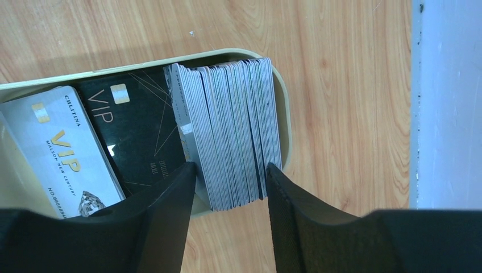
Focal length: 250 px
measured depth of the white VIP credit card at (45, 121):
5.5 in
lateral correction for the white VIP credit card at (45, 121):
left: 4.2 in
